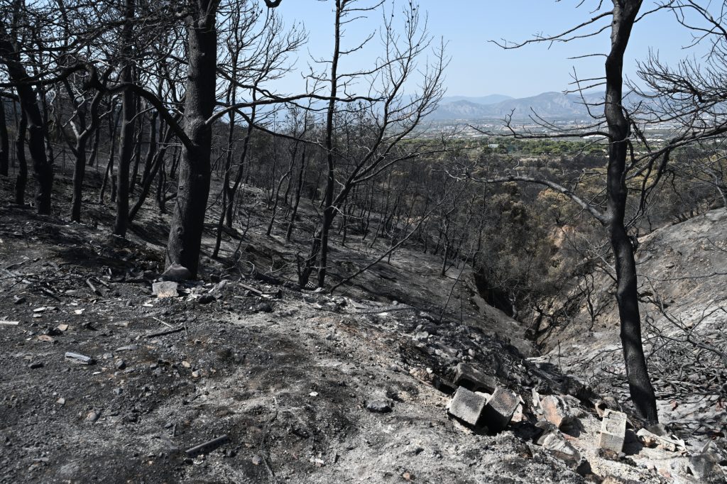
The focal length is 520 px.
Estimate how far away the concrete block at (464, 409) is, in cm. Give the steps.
Opposite edges: (479, 392), (465, 423)
True size ≈ 24.7 cm
Size in the image = √((479 - 465)² + (423 - 392)²) = 34 px
Distance from the camera = focal length · true size / size in the image = 520 · 24.7 / 34 = 377.8 cm
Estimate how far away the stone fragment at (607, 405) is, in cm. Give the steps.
Opposite edges: (595, 409), (617, 402)
True size ≈ 22.3 cm
Size in the image = √((617 - 595)² + (409 - 402)²) = 23 px
Distance from the camera = focal length · true size / size in the image = 520 · 22.3 / 23 = 504.2 cm
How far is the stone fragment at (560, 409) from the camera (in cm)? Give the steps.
Opposite edges: (541, 411), (582, 411)
True size ≈ 33.0 cm
Size in the image = 582 - 541 = 41 px
Distance from the camera = focal length · true size / size in the image = 520 · 33.0 / 41 = 418.5 cm
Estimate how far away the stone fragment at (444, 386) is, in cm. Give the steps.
Opposite edges: (432, 379), (455, 391)
True size ≈ 21.3 cm
Size in the image = √((455 - 432)² + (391 - 379)²) = 26 px
Distance from the camera = focal length · true size / size in the image = 520 · 21.3 / 26 = 426.0 cm
